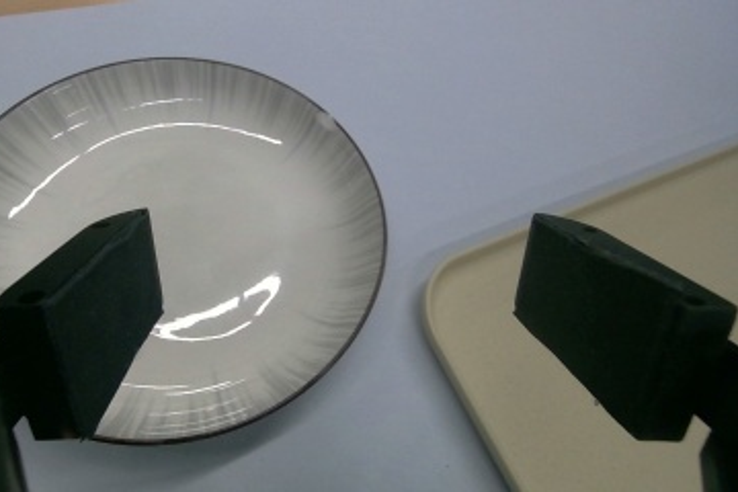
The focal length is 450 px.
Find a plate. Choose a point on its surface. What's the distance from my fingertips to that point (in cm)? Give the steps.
Where the fingertips would meet: pixel (329, 226), depth ≈ 10.8 cm
Plate: pixel (187, 138), depth ≈ 23.2 cm
Ahead = object depth − fingertip depth = 23.2 − 10.8 = 12.4 cm
Right of the fingertips ≈ -6.8 cm
Down from the fingertips ≈ -5.2 cm
Total distance = √(ahead² + right² + down²) = √(12.4² + (-6.8)² + (-5.2)²) = 15.1 cm
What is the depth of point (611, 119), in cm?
30.2
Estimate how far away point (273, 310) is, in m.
0.199
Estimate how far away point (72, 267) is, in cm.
7.5
